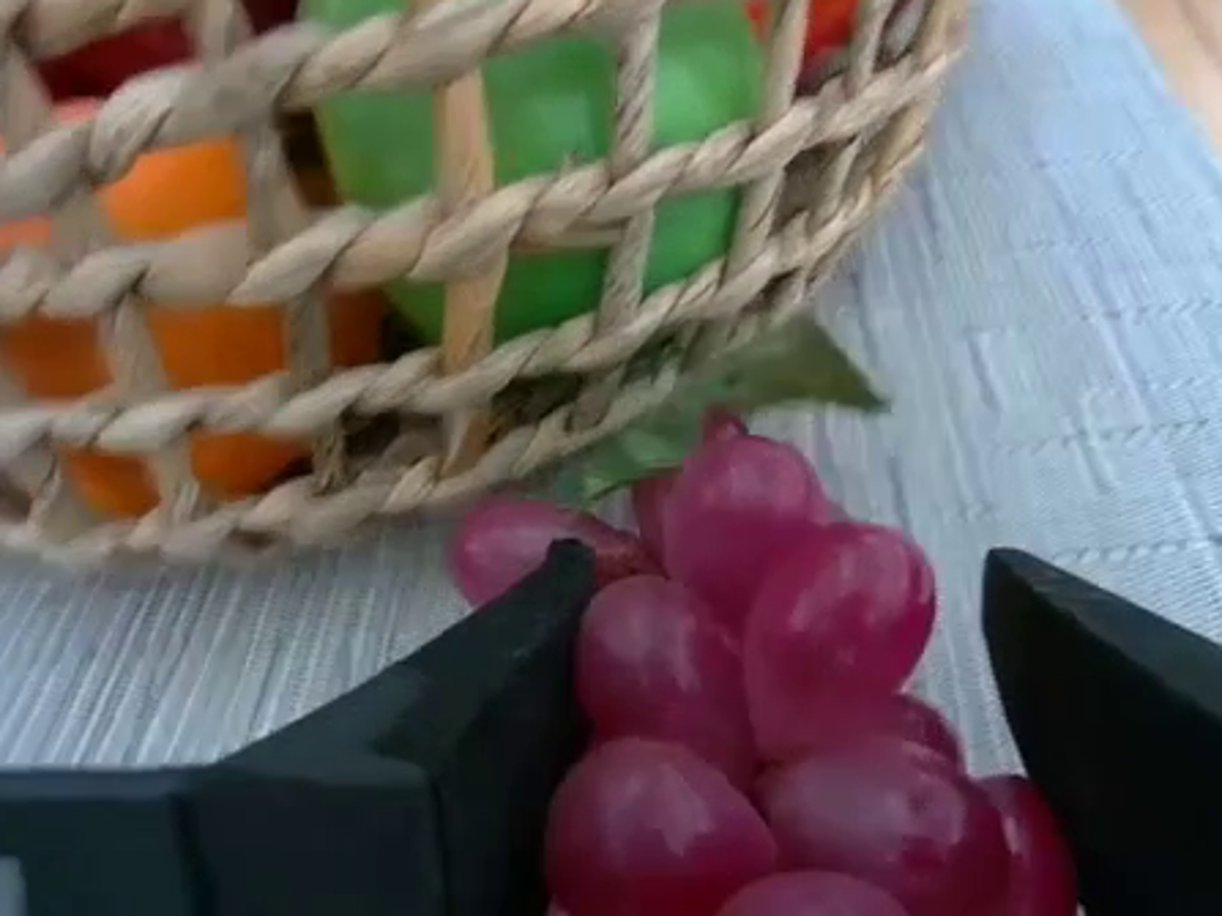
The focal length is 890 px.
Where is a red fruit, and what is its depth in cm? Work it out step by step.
Pixel: (657, 835)
Opposite edges: (548, 827), (766, 827)
Size in pixels = 766 - 548 = 218 px
Real size ~ 2.0 cm
Distance from the camera = focal length * real size / size in pixels = 890 * 2.0 / 218 = 8.2 cm
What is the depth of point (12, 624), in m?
0.156
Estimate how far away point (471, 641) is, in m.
0.078
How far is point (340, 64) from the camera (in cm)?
9.7
